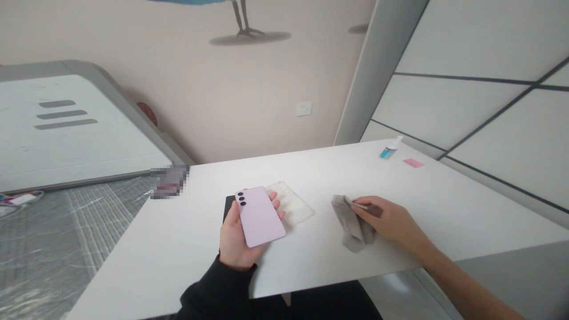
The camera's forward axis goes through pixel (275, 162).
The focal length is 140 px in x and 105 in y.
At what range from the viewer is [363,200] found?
30.8 centimetres

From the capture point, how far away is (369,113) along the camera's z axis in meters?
0.72

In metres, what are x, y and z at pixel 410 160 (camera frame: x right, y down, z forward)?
(0.433, -0.007, 0.453)

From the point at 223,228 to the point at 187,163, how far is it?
750 millimetres

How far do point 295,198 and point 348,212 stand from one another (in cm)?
12.5

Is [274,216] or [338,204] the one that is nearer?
[274,216]

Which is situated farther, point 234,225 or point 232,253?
point 234,225

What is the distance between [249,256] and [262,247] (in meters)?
0.03

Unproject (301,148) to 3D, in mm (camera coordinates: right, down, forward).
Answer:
(194, -141, 1075)

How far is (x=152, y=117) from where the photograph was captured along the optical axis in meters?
0.68

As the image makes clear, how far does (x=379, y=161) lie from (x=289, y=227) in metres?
0.40

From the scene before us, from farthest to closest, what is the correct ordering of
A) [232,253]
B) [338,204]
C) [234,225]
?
1. [338,204]
2. [234,225]
3. [232,253]

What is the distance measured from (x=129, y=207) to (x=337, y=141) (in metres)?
1.22

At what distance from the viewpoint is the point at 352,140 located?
88.8cm

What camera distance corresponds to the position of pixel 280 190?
0.39m

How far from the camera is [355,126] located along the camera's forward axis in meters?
0.82

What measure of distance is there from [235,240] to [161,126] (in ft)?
2.70

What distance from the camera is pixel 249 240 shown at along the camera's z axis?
9.17 inches

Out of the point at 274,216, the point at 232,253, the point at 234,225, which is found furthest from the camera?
the point at 274,216

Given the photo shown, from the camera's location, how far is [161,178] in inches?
17.90

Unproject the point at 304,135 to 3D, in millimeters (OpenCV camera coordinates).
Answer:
(212, -260, 1023)

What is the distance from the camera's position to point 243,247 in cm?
22.5
